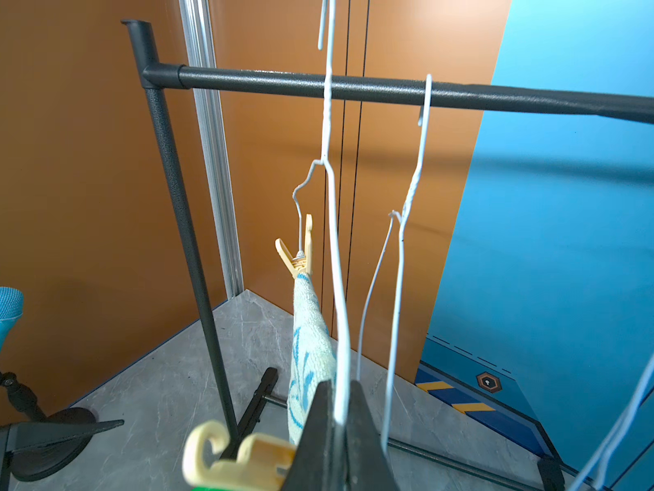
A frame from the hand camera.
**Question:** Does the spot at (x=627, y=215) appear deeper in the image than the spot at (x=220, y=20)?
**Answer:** no

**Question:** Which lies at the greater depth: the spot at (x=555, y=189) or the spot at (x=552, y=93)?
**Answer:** the spot at (x=555, y=189)

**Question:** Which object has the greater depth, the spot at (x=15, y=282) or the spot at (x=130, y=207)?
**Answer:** the spot at (x=130, y=207)

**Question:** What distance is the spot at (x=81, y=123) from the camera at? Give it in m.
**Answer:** around 0.521 meters

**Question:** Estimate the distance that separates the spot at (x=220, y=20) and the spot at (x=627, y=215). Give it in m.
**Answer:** around 0.793 meters

